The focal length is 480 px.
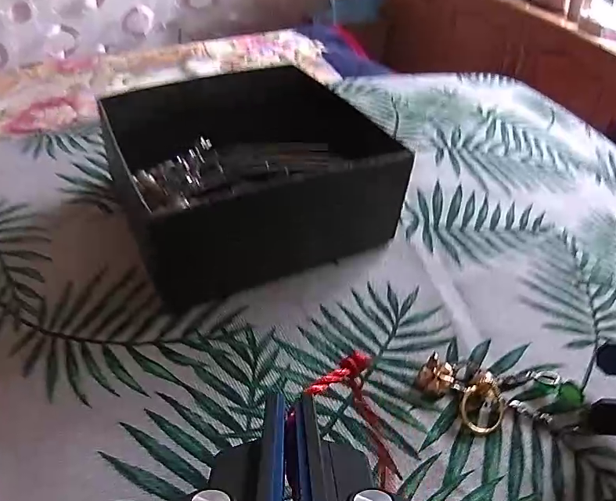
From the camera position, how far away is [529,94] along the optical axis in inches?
18.57

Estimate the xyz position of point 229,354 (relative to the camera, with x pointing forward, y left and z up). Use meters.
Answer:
(0.196, 0.033, -0.043)

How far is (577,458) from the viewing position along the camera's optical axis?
0.549ft

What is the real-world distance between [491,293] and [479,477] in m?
0.103

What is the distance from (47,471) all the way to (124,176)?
5.17 inches

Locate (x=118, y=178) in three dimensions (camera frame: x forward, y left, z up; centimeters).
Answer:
(23.0, 9.6, 3.8)

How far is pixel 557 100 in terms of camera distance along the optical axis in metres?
1.302

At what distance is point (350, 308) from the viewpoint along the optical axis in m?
0.220

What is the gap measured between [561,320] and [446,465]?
0.112m

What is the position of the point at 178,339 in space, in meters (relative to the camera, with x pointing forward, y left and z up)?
(0.199, 0.055, -0.038)

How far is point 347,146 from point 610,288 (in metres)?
0.179

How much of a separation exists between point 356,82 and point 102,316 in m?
0.324

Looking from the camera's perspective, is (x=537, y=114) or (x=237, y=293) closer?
(x=237, y=293)

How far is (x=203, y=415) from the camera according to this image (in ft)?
0.567

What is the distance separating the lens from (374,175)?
216 millimetres

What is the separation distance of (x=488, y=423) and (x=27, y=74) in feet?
4.640

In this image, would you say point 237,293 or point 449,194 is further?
point 449,194

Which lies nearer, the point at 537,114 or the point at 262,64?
the point at 537,114

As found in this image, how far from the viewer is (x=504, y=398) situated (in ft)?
0.621

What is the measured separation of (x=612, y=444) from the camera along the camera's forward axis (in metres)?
0.172

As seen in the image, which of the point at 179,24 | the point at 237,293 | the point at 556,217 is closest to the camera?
the point at 237,293

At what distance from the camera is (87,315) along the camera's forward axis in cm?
20.3

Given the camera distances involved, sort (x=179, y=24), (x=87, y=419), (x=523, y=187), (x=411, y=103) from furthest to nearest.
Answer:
1. (x=179, y=24)
2. (x=411, y=103)
3. (x=523, y=187)
4. (x=87, y=419)
